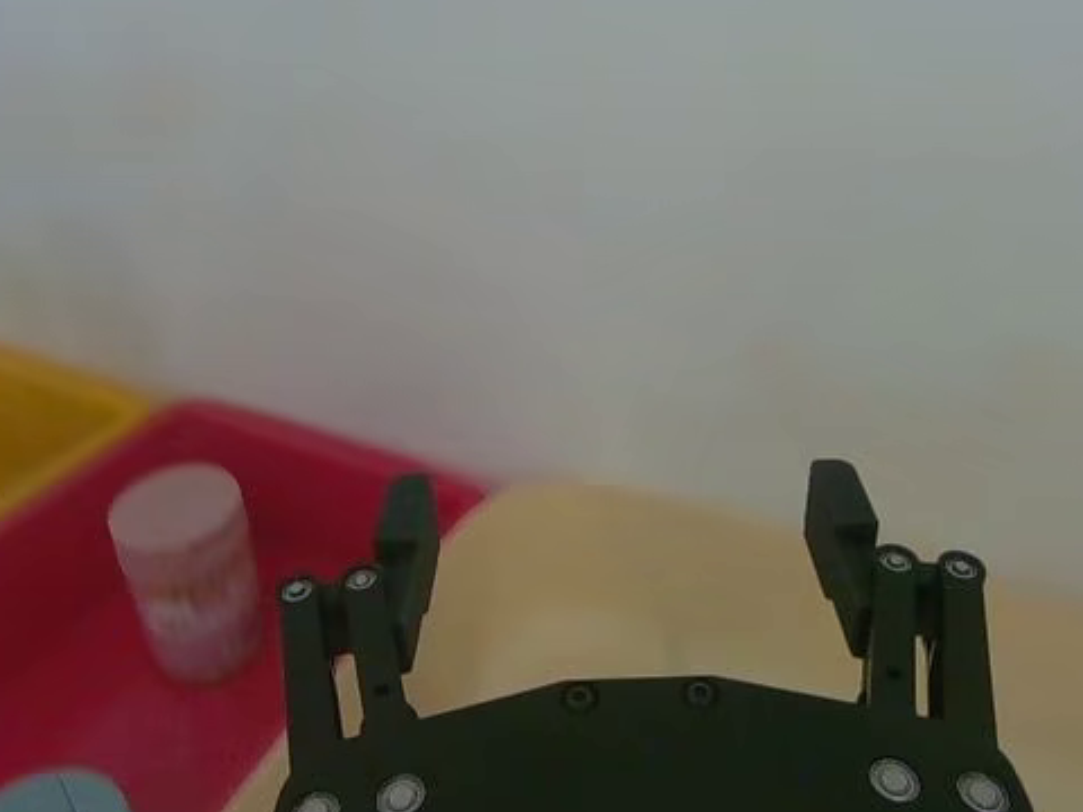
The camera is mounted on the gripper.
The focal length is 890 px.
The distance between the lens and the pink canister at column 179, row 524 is 34.4 cm.
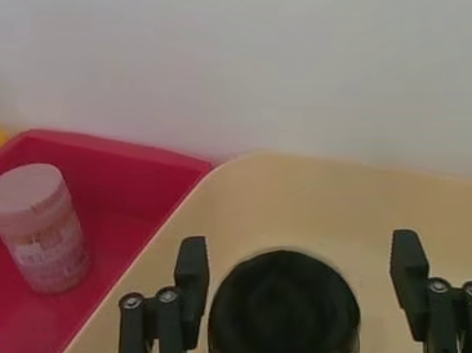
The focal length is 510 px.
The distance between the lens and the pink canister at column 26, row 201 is 31.4 cm.
